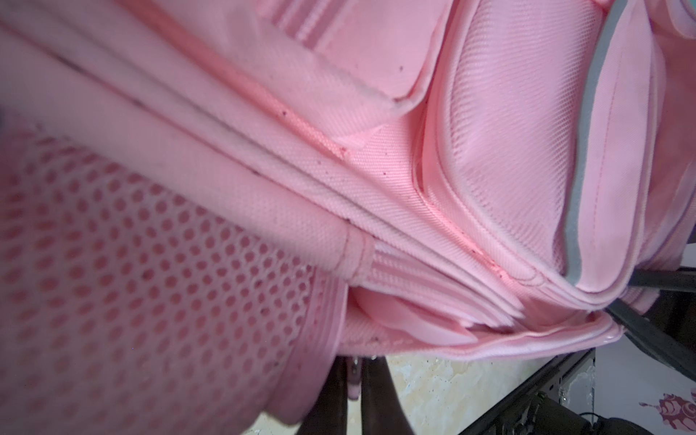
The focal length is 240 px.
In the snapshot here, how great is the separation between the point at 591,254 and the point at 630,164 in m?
0.06

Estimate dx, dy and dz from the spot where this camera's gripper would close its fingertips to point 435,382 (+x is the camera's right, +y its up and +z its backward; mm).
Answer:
(97, -131, -180)

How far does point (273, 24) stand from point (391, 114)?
34 mm

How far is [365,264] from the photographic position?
0.07 metres

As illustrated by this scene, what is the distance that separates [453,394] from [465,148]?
1.051 feet

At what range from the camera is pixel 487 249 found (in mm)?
90

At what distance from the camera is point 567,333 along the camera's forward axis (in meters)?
0.12

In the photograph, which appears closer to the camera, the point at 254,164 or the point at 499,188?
the point at 254,164

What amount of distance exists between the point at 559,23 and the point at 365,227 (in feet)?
0.44

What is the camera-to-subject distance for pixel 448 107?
76 mm

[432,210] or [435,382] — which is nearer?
[432,210]

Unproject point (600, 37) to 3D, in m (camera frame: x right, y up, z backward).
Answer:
(0.130, 0.084, -0.125)

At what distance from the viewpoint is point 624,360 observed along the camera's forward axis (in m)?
0.54

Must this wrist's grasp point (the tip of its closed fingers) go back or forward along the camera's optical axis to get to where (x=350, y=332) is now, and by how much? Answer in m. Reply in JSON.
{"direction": "back", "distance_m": 0.021}

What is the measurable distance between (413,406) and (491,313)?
0.23 m

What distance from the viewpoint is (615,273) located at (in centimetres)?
11.4

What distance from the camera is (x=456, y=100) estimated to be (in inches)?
3.08

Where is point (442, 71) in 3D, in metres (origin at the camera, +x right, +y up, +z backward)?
(0.030, 0.042, -0.077)

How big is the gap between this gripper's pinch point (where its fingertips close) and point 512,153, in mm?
97

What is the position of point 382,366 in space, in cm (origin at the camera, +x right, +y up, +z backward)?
(1.0, -4.4, -7.5)

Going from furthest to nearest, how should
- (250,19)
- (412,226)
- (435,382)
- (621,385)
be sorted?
(621,385), (435,382), (412,226), (250,19)

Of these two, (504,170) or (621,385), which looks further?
(621,385)

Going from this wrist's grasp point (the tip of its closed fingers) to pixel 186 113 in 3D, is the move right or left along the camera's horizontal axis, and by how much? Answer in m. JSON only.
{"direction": "left", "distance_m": 0.034}

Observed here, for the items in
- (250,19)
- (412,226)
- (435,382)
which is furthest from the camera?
(435,382)

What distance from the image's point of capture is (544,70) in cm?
10.7

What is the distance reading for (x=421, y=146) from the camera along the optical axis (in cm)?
8.1
